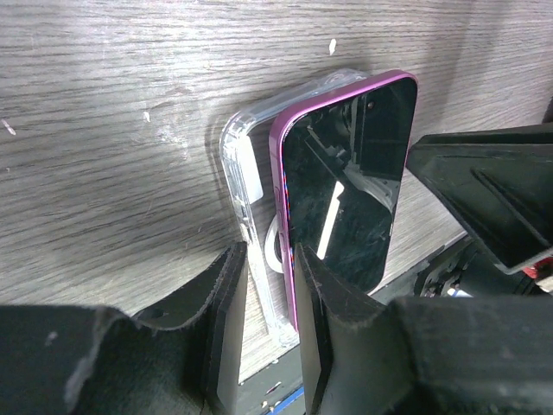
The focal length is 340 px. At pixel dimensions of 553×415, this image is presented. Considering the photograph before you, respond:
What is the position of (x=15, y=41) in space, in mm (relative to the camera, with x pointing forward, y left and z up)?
(77, 60, 39)

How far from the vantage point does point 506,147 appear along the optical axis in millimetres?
160

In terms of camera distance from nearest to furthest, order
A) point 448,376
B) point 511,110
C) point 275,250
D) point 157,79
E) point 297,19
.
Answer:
1. point 448,376
2. point 157,79
3. point 297,19
4. point 275,250
5. point 511,110

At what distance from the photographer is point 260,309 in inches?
7.43

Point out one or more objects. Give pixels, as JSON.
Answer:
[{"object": "clear phone case", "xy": [241, 173]}]

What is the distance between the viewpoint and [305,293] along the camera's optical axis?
98mm

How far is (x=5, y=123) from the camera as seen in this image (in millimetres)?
83

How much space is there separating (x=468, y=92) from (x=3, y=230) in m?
0.264

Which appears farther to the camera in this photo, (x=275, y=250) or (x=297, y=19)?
(x=275, y=250)

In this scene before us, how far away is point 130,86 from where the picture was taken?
9.7 cm

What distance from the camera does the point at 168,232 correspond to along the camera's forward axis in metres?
0.127

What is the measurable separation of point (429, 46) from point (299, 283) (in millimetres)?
146

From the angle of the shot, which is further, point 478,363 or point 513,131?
point 513,131

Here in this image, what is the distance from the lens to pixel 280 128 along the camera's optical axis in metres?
0.114

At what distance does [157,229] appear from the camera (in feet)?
0.406

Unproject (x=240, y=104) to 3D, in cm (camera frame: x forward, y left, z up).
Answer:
(12.2, 1.3, 3.8)

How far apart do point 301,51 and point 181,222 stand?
7.9 cm
